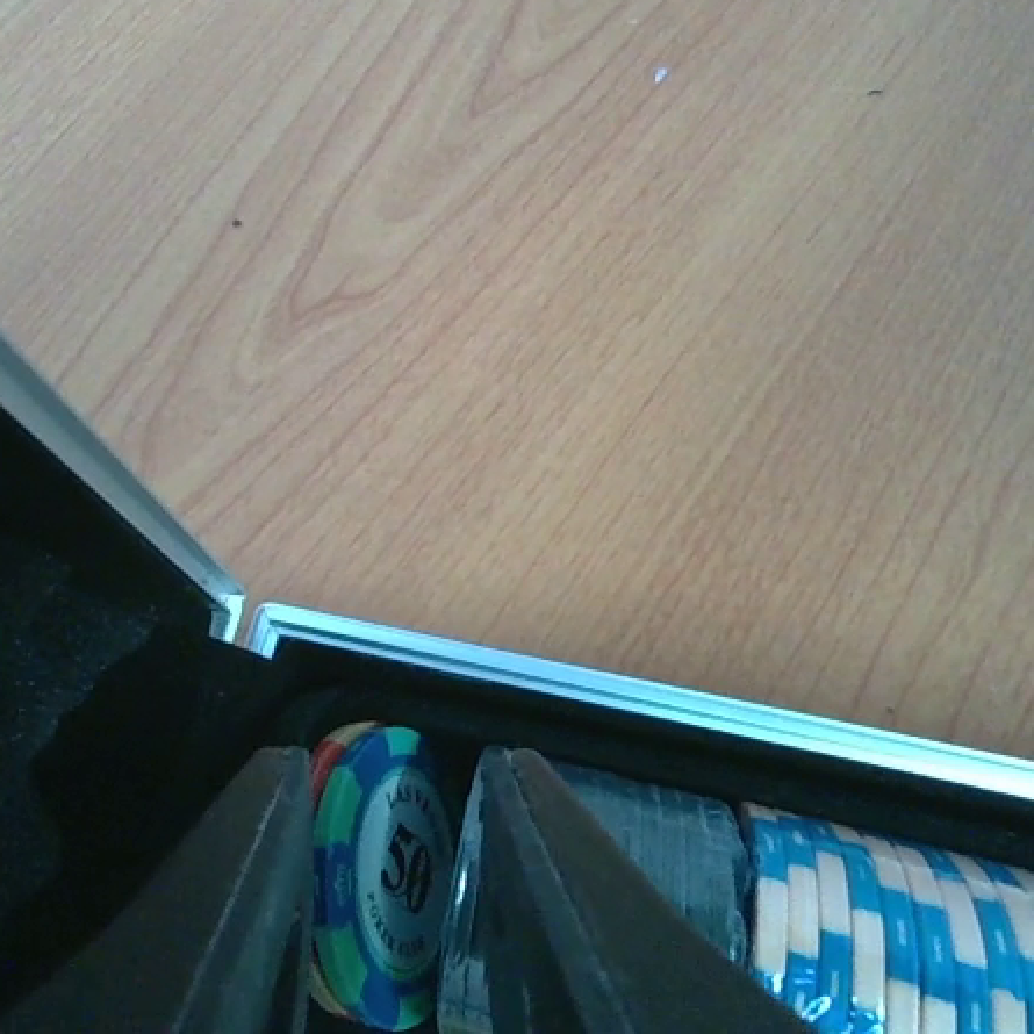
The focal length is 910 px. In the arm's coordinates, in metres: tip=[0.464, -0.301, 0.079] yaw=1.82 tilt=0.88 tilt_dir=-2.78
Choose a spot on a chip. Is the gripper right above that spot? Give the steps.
Chip: pixel (384, 853)
Going straight down, the gripper lands at: (434, 836)
Error right in the image ≈ -0.006 m
Error up in the image ≈ -0.002 m
Image right, in the arm's axes = (cos(yaw), sin(yaw)) = (cos(1.82), sin(1.82)) = (-0.247, 0.969)
Image up, in the arm's axes = (-sin(yaw), cos(yaw)) = (-0.969, -0.247)
Move = error right × image right + error up × image up = -0.006 × (-0.247, 0.969) + (-0.002) × (-0.969, -0.247) = (0.003, -0.005) m
Goal = tip + move = (0.464, -0.301) + (0.003, -0.005) = (0.467, -0.306) m
Distance to move = √(0.003² + (-0.005)²) = 0.006 m
Lined up (within 0.02 m)? 0.006 < 0.02, so yes
